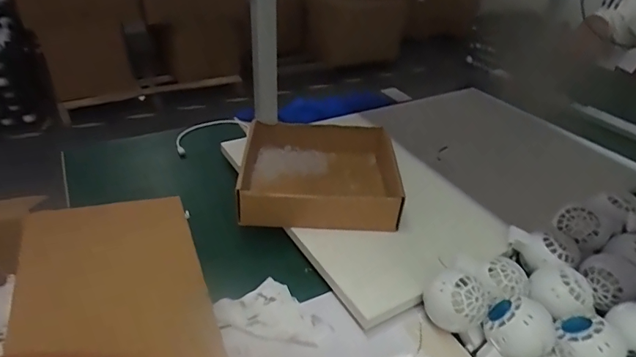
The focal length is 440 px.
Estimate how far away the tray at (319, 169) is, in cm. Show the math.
Edges: (235, 187), (405, 195)
True span ≈ 24.3 cm
Span in pixels = √((405 − 235)² + (195 − 187)²) = 170 px
Distance = focal length × true span ÷ span in pixels = 440 × 24.3 ÷ 170 = 62.9 cm
